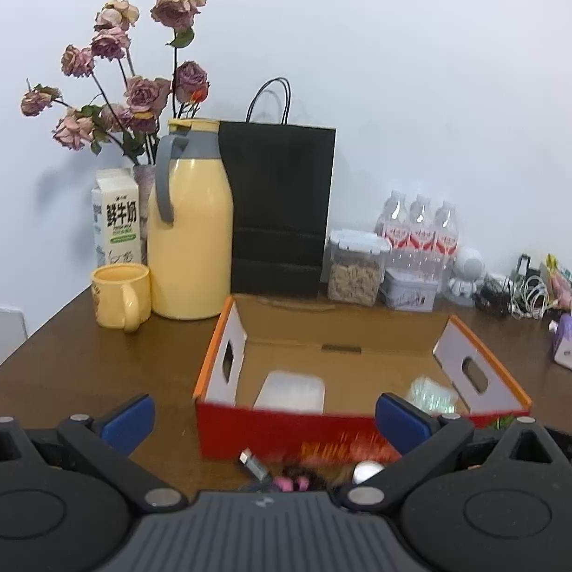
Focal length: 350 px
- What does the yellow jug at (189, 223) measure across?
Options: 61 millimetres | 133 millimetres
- 133 millimetres
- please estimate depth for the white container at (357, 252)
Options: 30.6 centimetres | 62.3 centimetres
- 62.3 centimetres
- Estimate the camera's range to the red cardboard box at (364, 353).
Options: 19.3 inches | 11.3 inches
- 19.3 inches
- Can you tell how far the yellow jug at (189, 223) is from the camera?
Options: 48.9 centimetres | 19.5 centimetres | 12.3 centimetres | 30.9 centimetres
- 48.9 centimetres
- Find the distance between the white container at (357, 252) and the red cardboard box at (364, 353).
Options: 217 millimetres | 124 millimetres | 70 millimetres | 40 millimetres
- 217 millimetres
